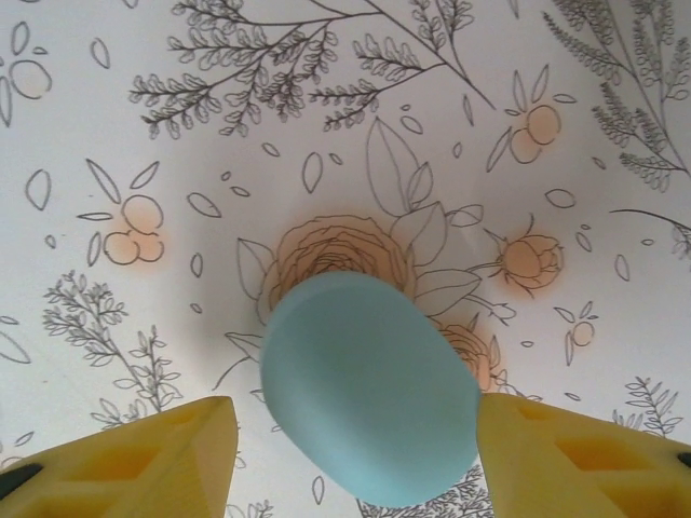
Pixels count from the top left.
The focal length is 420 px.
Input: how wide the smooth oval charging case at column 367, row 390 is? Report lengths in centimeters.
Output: 4.1
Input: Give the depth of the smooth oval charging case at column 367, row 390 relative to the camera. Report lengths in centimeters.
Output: 8.8
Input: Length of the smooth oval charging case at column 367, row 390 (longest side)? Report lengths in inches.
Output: 2.3
